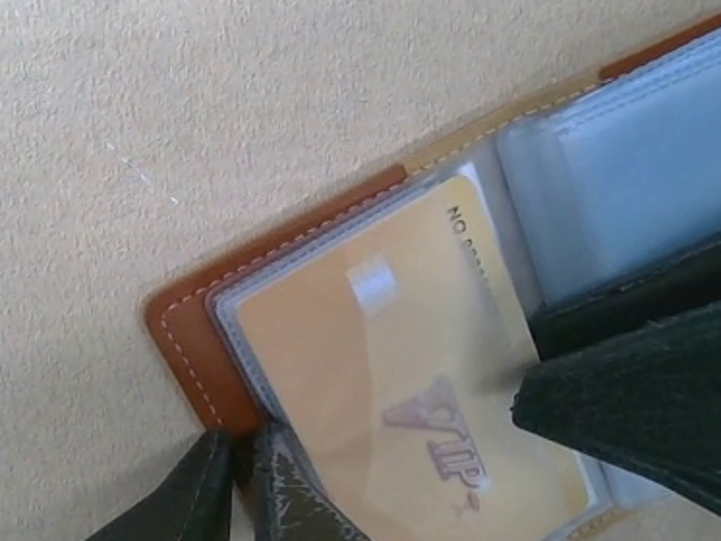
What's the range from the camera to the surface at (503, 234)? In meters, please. 0.157 m
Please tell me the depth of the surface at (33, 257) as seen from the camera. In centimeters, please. 13.0 cm
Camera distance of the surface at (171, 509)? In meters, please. 0.094 m
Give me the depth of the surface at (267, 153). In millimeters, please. 142 mm
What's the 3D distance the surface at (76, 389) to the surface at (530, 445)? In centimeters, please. 9.8 cm
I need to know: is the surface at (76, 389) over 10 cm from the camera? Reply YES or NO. YES
